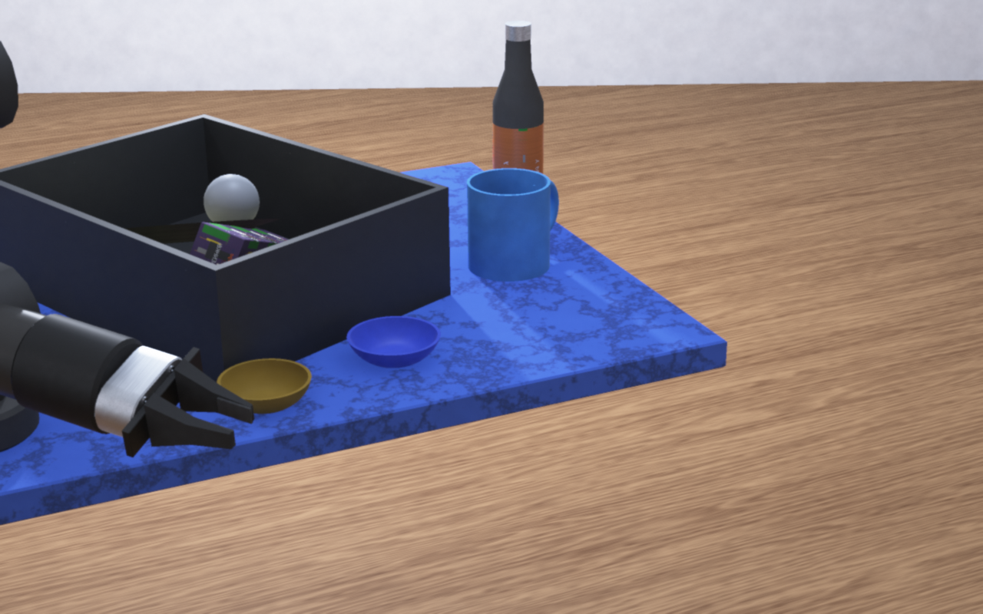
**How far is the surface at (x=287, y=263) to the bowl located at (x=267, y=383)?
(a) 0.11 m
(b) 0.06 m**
a

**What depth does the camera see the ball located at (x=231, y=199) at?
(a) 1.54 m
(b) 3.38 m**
a

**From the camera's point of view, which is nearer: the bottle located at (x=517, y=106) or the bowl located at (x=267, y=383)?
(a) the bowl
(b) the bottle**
a

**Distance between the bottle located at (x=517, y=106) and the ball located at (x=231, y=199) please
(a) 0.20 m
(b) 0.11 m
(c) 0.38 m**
c

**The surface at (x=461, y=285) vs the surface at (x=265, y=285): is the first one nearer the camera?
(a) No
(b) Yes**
a

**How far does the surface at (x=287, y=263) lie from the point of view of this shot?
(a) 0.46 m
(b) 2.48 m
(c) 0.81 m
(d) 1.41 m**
d

